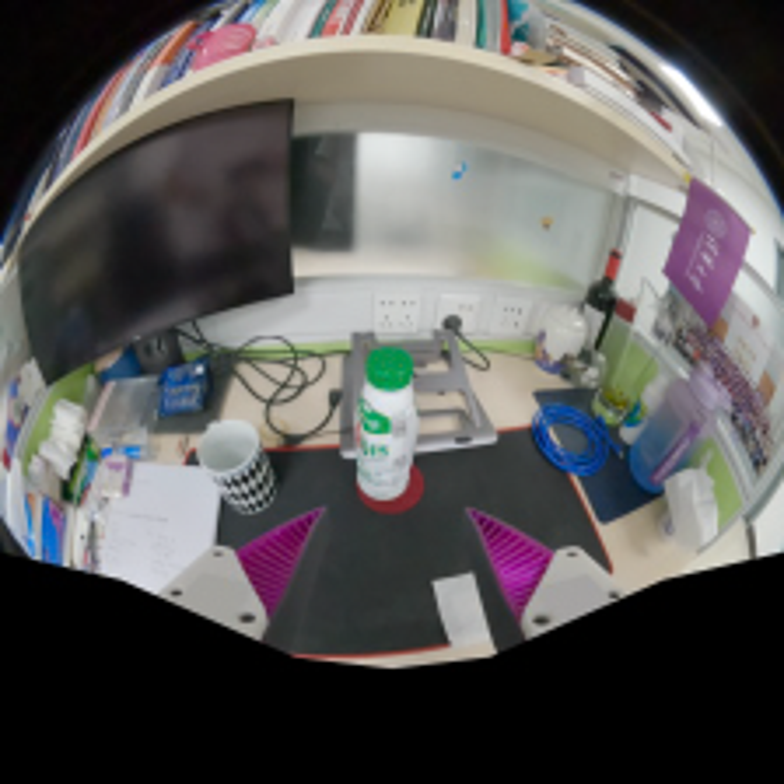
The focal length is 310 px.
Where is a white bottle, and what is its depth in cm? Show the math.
Location: (386, 421)
Edge pixels: (358, 423), (418, 423)
Size in pixels = 418 - 358 = 60 px
Physical size ~ 5.4 cm
Depth = focal length * physical size / size in pixels = 310 * 5.4 / 60 = 27.9 cm
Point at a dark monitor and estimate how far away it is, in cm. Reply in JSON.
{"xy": [190, 218], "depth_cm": 28.8}
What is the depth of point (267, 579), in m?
0.08
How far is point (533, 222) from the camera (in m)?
0.46
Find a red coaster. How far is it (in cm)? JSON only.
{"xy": [411, 498], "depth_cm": 35.5}
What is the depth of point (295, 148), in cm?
33.3
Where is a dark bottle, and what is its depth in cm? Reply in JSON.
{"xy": [600, 302], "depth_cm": 48.7}
